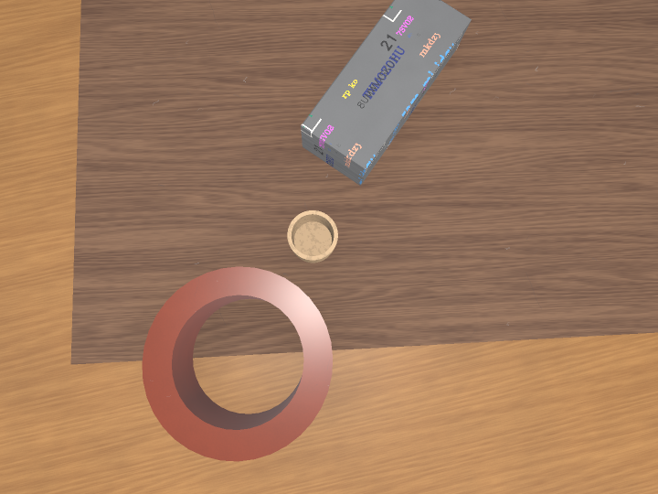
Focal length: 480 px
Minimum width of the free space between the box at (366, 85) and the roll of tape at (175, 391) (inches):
3.4
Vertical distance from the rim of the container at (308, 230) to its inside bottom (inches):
0.8
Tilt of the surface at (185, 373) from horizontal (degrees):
90
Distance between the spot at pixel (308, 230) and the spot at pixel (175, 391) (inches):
5.2
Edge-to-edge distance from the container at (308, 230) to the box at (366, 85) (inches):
1.4
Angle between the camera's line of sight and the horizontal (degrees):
81
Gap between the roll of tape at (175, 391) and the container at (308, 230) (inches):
0.7
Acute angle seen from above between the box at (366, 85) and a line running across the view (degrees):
55
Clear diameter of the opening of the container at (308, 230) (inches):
1.1
